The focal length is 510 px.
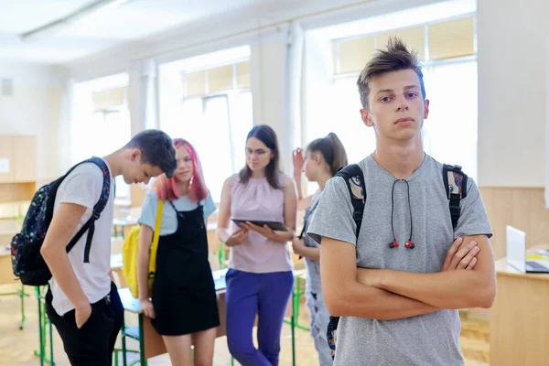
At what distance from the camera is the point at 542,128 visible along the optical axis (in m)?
4.29

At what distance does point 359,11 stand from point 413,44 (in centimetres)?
68

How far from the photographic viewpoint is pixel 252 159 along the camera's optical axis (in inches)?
109

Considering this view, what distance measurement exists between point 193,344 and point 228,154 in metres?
5.55

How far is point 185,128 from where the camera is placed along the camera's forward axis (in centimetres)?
858

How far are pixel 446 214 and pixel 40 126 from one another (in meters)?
10.5

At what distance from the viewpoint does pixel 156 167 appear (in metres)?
2.19

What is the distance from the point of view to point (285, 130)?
631 cm

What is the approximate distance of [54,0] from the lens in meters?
6.41

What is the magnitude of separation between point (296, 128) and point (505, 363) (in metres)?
3.80

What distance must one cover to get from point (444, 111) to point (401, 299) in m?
4.51

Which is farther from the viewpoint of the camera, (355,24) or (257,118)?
(257,118)

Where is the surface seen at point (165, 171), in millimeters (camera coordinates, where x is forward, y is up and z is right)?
(2211, 49, -470)

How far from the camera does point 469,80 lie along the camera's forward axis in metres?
5.18

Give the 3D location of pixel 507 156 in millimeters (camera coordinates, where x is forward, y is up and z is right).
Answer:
(4488, 228, 2032)

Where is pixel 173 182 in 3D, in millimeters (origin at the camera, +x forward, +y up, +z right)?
(2492, 2, -490)

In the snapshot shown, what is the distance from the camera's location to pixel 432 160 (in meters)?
1.30

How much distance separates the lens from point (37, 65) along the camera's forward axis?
10.3 m

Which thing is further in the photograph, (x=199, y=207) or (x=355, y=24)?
(x=355, y=24)

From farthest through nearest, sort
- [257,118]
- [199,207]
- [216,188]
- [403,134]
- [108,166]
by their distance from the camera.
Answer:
[216,188] > [257,118] > [199,207] > [108,166] > [403,134]

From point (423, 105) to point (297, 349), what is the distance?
330 centimetres

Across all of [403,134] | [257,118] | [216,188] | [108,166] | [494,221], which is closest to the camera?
[403,134]
